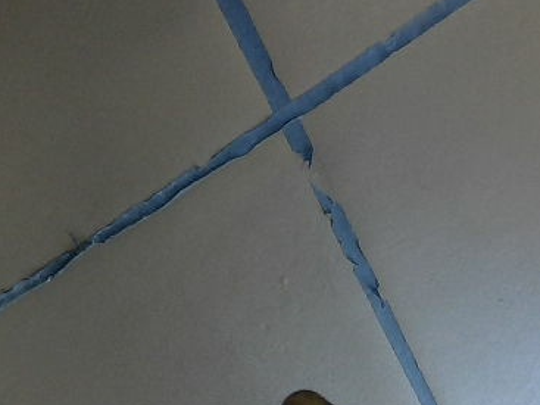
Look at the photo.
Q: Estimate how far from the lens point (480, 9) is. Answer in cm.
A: approx. 34.3 cm
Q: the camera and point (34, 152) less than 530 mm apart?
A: yes
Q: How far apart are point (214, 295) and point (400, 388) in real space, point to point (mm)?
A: approx. 162 mm
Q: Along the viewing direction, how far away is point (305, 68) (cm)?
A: approx. 31.5 cm
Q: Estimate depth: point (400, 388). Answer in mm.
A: approx. 433 mm
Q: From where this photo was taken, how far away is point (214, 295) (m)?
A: approx. 0.343 m
